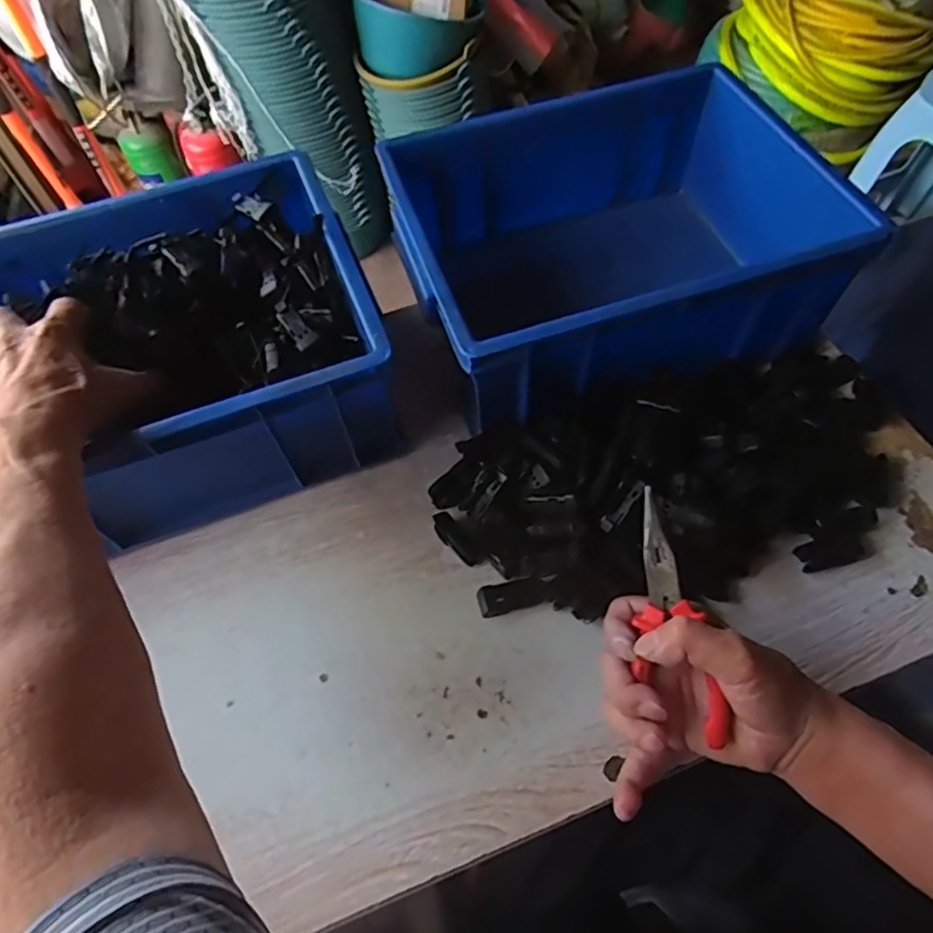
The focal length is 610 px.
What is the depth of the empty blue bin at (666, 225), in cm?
55.4
